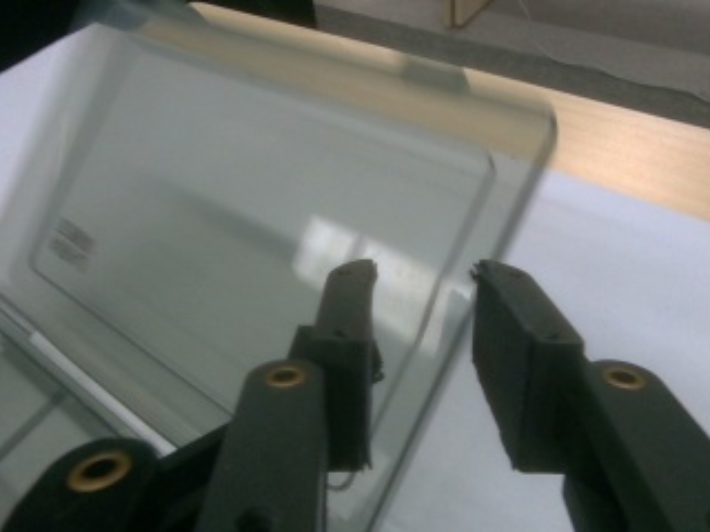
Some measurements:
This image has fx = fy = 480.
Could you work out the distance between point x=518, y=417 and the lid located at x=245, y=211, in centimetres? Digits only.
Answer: 20.9
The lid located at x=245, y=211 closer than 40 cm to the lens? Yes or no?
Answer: yes
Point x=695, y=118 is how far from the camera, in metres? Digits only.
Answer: 1.130
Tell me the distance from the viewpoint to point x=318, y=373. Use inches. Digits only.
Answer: 2.9
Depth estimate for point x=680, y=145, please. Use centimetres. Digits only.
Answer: 27.4
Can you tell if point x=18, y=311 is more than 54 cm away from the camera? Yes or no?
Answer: no
